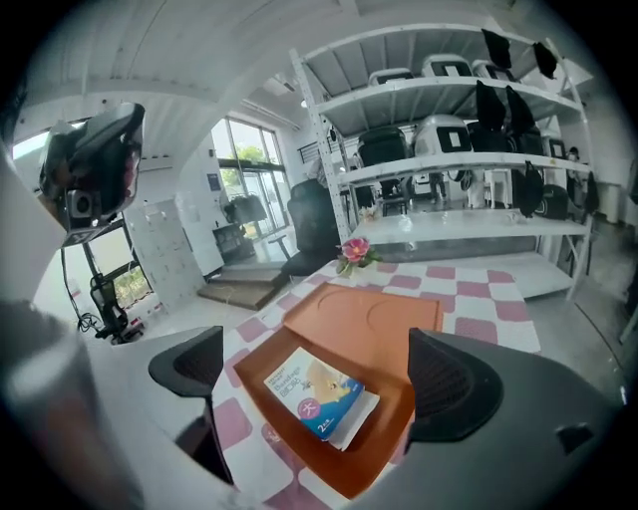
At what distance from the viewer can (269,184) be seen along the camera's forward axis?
4.98 m

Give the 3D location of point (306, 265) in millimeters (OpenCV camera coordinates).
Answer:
(-89, 88, 1209)

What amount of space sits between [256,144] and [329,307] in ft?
20.02

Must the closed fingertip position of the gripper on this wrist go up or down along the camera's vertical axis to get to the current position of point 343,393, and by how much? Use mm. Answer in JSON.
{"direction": "down", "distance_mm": 127}

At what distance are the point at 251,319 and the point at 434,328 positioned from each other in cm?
42.3

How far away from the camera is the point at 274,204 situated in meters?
5.16

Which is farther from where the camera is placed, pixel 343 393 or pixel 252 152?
pixel 252 152

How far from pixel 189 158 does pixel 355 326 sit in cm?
421.2

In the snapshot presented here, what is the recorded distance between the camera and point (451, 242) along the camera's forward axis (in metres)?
0.67

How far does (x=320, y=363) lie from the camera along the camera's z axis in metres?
0.21

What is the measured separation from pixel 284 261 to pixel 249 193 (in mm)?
3235

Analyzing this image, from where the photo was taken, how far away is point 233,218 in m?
3.34

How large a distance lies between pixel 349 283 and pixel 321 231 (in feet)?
3.43

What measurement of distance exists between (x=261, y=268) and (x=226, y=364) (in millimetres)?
2067

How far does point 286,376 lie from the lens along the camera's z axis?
0.20m

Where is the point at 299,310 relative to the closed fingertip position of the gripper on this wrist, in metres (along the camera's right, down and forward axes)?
(-0.028, 0.056, 0.177)

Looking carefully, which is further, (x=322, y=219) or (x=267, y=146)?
(x=267, y=146)

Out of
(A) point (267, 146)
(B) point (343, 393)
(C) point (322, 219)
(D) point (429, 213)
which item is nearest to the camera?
(B) point (343, 393)

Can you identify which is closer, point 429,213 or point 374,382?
point 374,382

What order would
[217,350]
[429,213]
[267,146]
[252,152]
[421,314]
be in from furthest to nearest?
1. [267,146]
2. [252,152]
3. [429,213]
4. [421,314]
5. [217,350]

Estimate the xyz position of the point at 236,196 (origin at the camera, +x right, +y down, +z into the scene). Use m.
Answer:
(-2.183, -1.567, 3.667)

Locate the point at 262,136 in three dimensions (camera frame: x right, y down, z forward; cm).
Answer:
(-204.5, -439.4, 462.5)

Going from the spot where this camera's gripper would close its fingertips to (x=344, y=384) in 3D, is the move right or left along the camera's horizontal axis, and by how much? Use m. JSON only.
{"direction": "right", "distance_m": 0.043}

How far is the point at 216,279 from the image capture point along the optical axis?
2330 millimetres

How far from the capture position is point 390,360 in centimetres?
15.2

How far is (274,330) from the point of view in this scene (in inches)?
13.26

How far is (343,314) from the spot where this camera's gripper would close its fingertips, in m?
0.16
